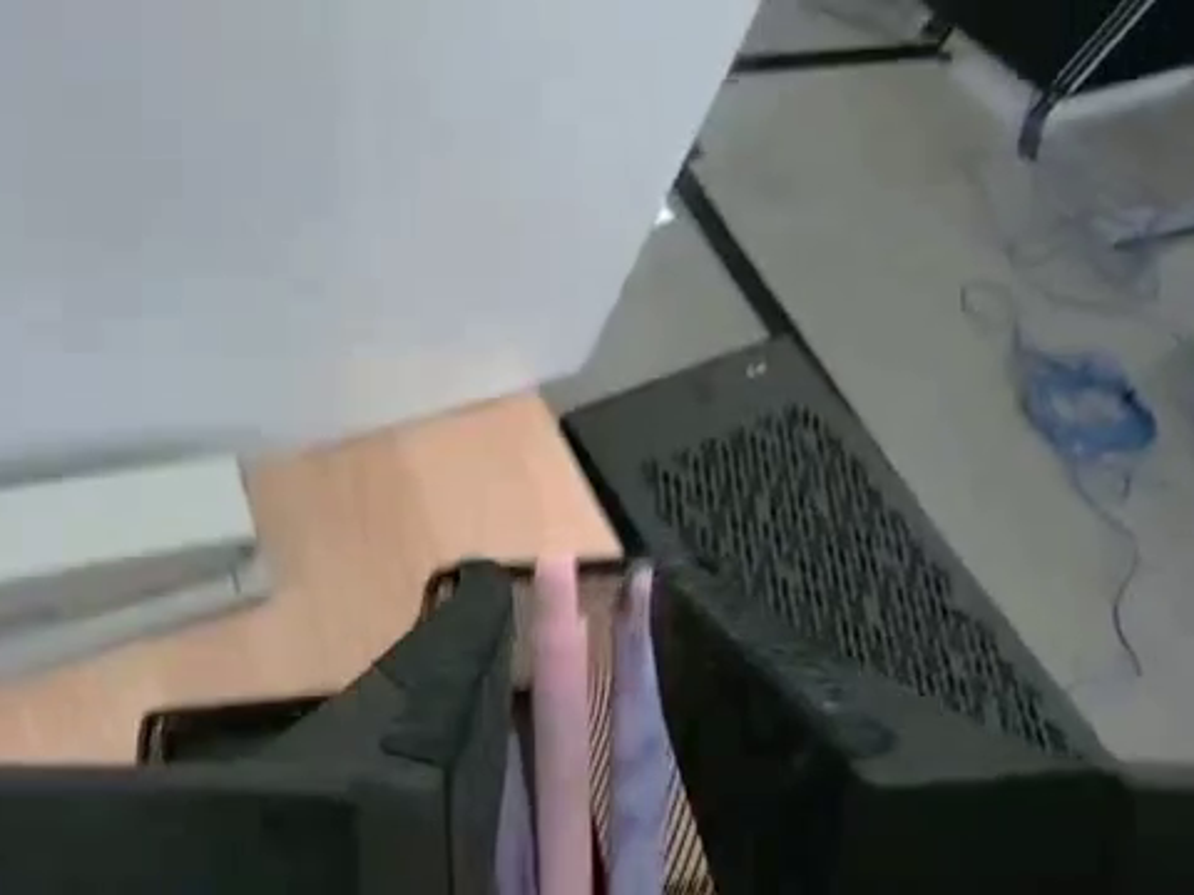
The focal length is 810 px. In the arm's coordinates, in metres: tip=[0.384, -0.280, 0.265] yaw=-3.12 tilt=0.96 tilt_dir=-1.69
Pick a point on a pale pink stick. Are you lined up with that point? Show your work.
Pale pink stick: pixel (558, 620)
Where the gripper would land, going straight down: (584, 589)
Error right in the image ≈ -0.004 m
Error up in the image ≈ -0.004 m
Image right, in the arm's axes = (cos(yaw), sin(yaw)) = (cos(-3.12), sin(-3.12)) = (-1.000, -0.022)
Image up, in the arm's axes = (-sin(yaw), cos(yaw)) = (0.022, -1.000)
Move = error right × image right + error up × image up = -0.004 × (-1.000, -0.022) + (-0.004) × (0.022, -1.000) = (0.004, 0.004) m
Goal = tip + move = (0.384, -0.280) + (0.004, 0.004) = (0.388, -0.276) m
Distance to move = √(0.004² + 0.004²) = 0.006 m
Lined up (within 0.02 m)? 0.006 < 0.02, so yes
